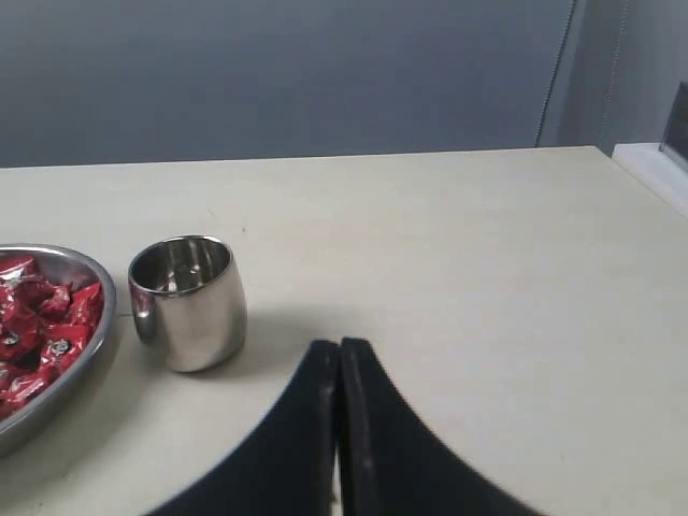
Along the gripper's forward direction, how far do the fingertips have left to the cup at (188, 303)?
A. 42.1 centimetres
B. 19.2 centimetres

B

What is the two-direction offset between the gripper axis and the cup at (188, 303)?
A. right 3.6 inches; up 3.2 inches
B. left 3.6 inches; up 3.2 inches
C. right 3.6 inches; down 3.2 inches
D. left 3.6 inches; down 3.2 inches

D

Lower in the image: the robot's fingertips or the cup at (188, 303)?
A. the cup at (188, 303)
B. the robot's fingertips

B

